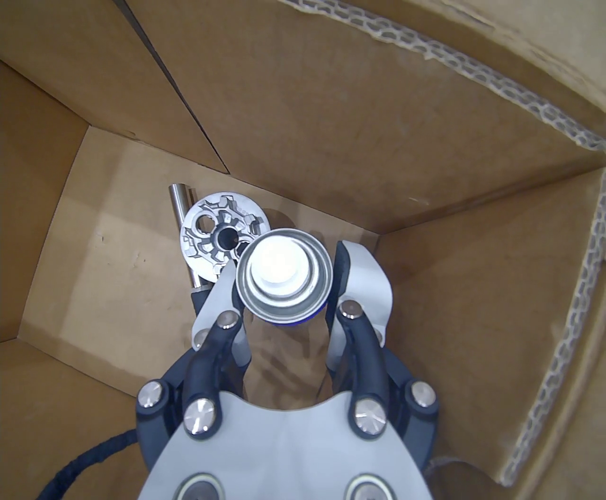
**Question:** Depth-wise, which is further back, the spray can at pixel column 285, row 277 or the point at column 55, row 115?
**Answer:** point at column 55, row 115

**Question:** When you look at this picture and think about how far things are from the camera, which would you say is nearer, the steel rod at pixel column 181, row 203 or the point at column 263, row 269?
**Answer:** point at column 263, row 269

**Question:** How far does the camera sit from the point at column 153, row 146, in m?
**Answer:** 0.202

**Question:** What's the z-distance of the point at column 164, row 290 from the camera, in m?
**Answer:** 0.199

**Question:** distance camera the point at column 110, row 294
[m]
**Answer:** 0.200

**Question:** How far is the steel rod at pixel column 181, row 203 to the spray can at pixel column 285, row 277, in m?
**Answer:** 0.145

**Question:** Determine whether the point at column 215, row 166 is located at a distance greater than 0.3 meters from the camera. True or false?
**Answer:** false

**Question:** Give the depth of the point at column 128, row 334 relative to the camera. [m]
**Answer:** 0.199

